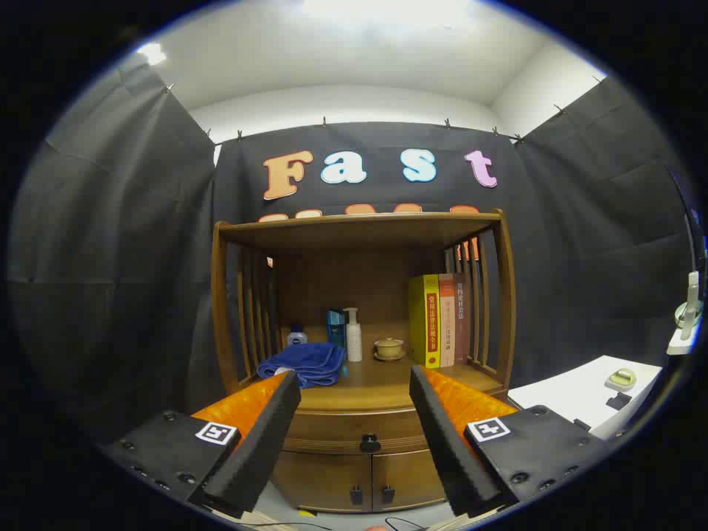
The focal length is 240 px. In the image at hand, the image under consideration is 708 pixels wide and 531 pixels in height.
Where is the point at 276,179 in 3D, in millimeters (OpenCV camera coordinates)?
(-401, -517, 1146)

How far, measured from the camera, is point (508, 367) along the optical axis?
368 millimetres

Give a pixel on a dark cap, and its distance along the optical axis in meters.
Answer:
[296,335], 0.672 meters

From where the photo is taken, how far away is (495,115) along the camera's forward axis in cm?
133.8

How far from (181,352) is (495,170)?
1936mm

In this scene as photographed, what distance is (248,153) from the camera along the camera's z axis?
3.889ft

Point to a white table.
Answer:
(579, 395)

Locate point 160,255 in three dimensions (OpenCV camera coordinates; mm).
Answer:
(-761, -55, 726)

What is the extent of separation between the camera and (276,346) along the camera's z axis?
2.204ft

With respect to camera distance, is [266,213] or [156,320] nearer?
[156,320]

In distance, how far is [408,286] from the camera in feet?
2.42

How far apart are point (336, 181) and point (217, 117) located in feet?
4.29

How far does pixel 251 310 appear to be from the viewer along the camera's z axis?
1.789 ft

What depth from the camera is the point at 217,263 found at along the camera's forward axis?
0.41 m

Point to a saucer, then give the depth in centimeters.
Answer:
(389, 348), 64.1 centimeters

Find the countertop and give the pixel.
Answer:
(379, 380)

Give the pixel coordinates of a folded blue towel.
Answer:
[308, 363]

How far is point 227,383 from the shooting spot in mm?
363

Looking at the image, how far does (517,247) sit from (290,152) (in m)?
1.36

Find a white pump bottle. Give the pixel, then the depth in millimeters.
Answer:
(354, 335), 668 millimeters

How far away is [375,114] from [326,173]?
67.9 cm

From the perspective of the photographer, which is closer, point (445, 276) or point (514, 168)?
point (445, 276)

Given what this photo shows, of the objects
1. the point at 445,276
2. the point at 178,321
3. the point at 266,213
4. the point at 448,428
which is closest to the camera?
the point at 448,428
